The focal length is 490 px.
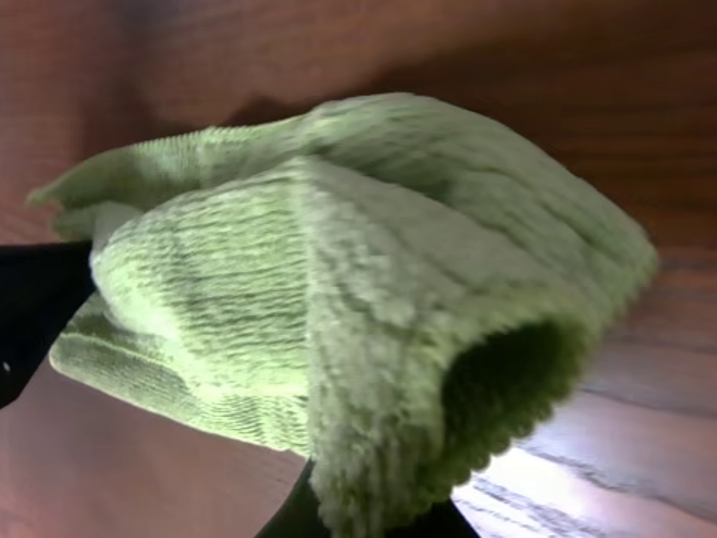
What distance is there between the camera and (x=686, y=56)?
0.10 meters

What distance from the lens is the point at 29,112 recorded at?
0.917 feet

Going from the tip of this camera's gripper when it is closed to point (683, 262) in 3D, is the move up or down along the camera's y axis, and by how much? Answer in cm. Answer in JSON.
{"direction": "up", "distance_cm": 3.6}

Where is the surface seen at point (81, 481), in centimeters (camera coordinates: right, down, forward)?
(-18.9, 14.5, 33.1)

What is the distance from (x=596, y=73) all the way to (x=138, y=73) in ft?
0.62

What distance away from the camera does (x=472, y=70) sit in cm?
13.0

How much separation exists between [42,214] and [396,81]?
250 millimetres

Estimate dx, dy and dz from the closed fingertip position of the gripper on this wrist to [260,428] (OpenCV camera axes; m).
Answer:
(-0.040, 0.029, 0.098)

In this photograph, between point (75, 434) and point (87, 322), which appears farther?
point (75, 434)

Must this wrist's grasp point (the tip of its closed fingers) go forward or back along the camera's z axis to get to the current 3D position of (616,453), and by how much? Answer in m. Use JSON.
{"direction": "forward", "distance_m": 0.032}

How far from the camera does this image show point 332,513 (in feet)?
0.19

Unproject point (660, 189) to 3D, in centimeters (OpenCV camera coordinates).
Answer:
(7.0, -1.8, 11.0)

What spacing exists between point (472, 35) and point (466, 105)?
0.02 m

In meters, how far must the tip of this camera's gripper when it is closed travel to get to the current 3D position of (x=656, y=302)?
0.08

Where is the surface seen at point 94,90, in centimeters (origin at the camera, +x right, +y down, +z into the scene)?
(-12.8, -8.7, 23.6)

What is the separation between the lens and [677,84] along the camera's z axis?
0.10 m

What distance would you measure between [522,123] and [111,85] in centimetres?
19.5

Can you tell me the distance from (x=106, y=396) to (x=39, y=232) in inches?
4.32

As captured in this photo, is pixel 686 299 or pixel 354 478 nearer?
pixel 354 478

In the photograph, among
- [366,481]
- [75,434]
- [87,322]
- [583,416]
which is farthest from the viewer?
[75,434]

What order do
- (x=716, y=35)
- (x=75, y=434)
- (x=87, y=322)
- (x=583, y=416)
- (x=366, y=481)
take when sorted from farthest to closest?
(x=75, y=434), (x=87, y=322), (x=583, y=416), (x=716, y=35), (x=366, y=481)

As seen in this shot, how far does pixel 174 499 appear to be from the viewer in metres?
0.26

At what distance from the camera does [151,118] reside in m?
0.21

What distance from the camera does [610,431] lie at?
0.13 meters

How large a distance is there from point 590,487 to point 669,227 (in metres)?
0.07

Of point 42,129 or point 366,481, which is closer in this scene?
point 366,481

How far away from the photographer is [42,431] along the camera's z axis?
35.5 cm
